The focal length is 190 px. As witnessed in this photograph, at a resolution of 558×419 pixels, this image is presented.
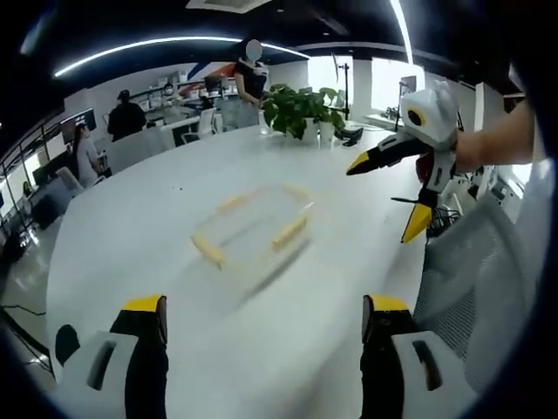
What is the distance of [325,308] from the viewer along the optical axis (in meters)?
0.201

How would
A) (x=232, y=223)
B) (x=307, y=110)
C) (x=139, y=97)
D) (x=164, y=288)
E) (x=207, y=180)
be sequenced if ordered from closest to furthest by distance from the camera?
1. (x=164, y=288)
2. (x=232, y=223)
3. (x=207, y=180)
4. (x=307, y=110)
5. (x=139, y=97)

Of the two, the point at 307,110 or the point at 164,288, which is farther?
the point at 307,110

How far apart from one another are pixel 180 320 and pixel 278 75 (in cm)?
598.8

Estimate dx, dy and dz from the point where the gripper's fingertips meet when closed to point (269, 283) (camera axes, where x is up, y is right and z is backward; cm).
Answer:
(-4.7, -0.4, -11.4)

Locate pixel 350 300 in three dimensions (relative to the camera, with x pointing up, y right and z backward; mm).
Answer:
(-116, 99, -205)

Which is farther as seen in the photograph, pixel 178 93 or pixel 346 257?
pixel 178 93

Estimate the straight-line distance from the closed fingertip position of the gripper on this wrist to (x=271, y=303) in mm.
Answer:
111

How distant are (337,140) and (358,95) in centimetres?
417.8

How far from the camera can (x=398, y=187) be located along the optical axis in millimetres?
439

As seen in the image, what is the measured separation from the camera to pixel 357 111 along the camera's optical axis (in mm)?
3833

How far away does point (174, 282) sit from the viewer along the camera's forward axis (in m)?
0.238

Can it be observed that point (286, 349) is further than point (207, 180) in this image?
No

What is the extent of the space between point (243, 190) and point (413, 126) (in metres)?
0.383

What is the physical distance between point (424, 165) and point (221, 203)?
0.408 meters

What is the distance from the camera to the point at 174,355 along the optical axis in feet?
0.480

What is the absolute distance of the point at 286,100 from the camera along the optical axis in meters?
0.641

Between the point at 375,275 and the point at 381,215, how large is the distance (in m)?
0.160

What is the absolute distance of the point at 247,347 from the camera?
165 mm

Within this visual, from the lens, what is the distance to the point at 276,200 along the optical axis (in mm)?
400

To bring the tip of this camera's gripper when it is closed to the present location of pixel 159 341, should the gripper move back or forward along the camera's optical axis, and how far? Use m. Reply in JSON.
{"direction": "back", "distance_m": 0.069}

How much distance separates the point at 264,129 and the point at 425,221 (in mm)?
962

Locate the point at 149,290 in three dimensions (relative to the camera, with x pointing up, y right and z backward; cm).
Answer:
(-12.4, -19.6, -22.1)

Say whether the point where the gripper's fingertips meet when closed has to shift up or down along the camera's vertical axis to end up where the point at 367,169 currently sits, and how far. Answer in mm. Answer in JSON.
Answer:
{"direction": "up", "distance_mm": 120}

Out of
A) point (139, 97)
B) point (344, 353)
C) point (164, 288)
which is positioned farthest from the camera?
point (139, 97)

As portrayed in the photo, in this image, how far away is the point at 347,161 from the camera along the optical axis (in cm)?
57.6

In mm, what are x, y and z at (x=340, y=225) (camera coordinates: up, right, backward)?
(-26, 120, -324)
